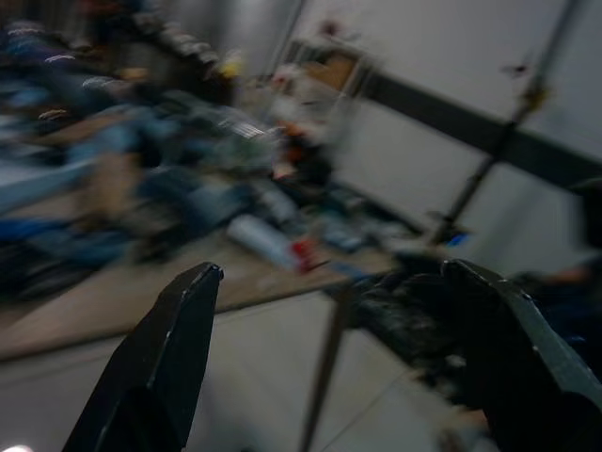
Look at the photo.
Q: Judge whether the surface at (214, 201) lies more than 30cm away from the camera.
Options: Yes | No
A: Yes
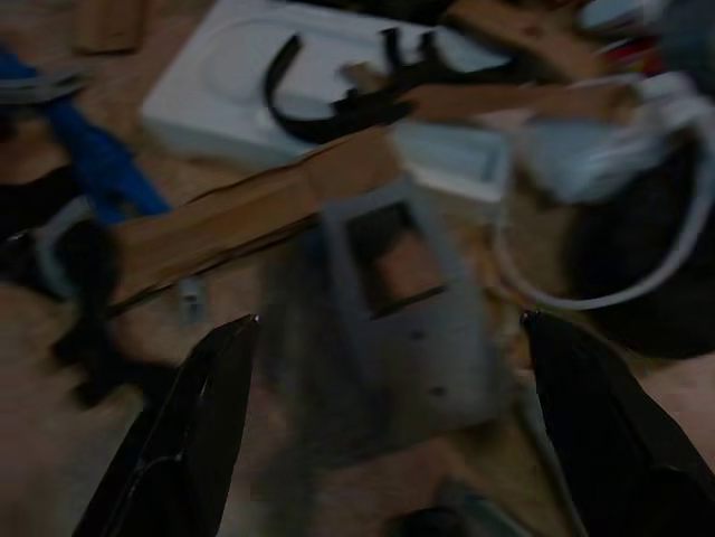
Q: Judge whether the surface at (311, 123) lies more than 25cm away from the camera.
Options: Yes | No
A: No
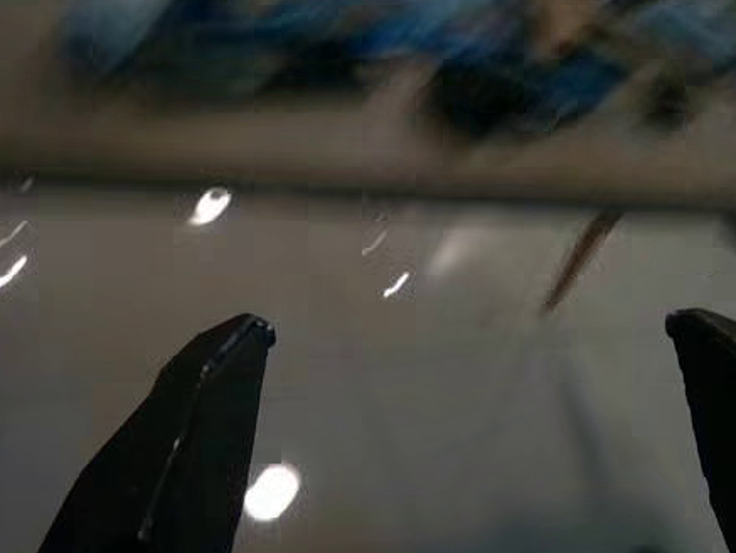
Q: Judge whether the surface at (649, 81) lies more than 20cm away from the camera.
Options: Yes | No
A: Yes
